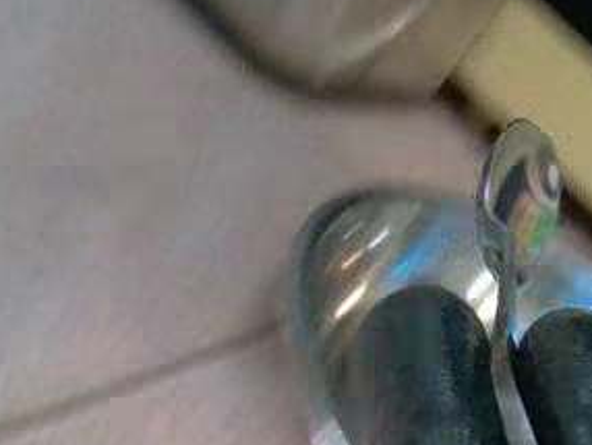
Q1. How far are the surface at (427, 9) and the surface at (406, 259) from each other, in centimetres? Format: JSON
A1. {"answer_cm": 11}

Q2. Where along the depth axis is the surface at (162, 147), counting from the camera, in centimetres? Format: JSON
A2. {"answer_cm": 24}

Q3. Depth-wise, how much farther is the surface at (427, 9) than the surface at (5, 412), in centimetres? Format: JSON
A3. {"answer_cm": 15}

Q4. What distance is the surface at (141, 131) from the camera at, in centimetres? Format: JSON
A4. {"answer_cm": 24}

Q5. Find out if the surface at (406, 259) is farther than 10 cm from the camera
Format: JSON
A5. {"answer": true}

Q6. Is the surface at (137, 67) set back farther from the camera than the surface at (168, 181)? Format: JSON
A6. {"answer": true}

